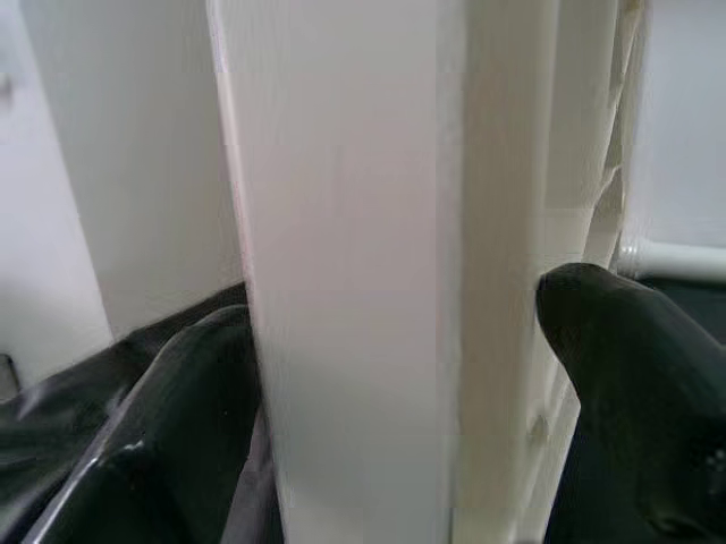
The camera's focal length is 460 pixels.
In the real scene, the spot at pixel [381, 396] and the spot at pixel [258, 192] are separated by 4 centimeters, point to point.
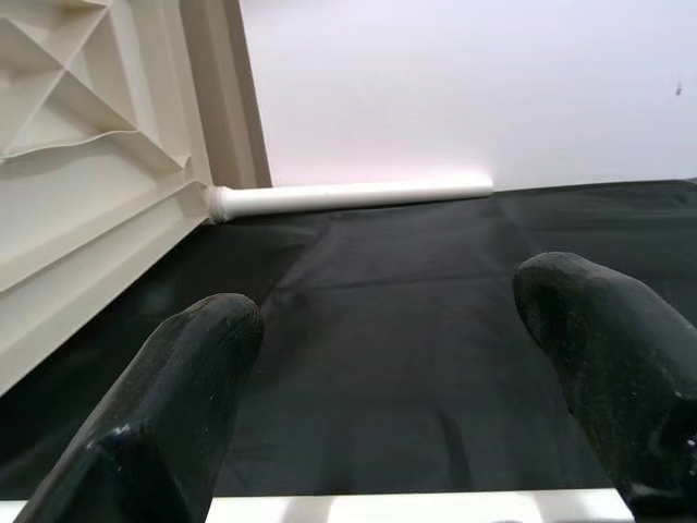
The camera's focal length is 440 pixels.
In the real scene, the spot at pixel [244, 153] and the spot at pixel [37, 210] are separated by 34 centimeters, point to point.
